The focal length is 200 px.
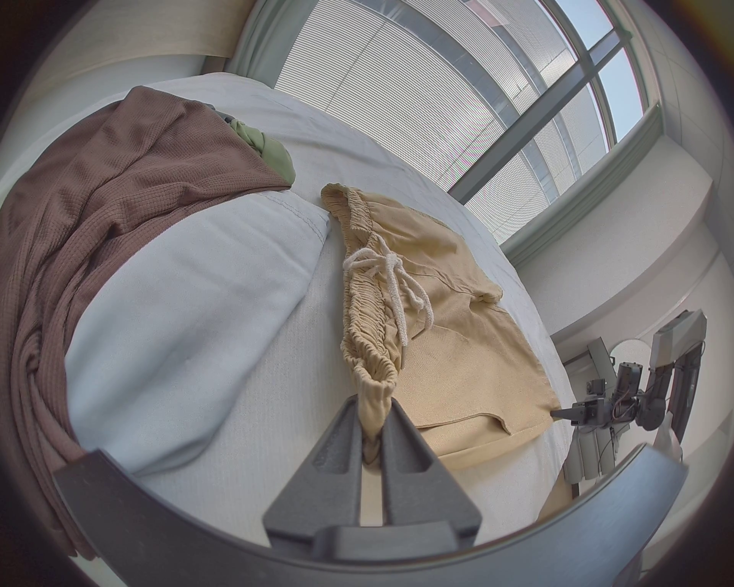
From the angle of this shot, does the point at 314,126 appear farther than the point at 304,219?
Yes

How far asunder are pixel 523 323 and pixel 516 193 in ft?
4.331

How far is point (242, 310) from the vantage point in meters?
0.112

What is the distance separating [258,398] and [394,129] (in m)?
1.360

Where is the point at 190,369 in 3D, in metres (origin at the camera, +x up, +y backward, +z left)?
(-0.039, -0.077, 0.091)

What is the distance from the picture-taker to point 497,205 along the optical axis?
1.313 meters

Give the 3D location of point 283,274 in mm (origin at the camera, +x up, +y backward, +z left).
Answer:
(15, -145, 63)

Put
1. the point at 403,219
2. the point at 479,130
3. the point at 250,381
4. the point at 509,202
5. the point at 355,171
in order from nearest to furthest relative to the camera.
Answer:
the point at 250,381
the point at 403,219
the point at 355,171
the point at 479,130
the point at 509,202

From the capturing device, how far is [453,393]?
0.631 ft

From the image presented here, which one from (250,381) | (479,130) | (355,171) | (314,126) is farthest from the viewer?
(479,130)

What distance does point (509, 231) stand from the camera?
4.966 ft

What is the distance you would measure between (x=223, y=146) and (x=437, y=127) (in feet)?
4.329

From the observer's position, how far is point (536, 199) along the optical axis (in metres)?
1.235

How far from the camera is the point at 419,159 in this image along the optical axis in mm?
1116

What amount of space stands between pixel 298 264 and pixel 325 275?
38mm

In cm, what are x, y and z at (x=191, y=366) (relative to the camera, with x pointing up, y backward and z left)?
(-3.8, -7.8, 9.1)

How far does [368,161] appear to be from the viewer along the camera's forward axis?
492 millimetres

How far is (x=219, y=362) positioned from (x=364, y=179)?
42.5 cm

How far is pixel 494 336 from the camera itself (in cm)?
31.1

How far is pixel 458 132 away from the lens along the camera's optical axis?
38.09 inches

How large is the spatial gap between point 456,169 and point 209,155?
4.998ft

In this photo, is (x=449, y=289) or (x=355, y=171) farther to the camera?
(x=355, y=171)

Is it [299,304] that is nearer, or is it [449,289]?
[299,304]
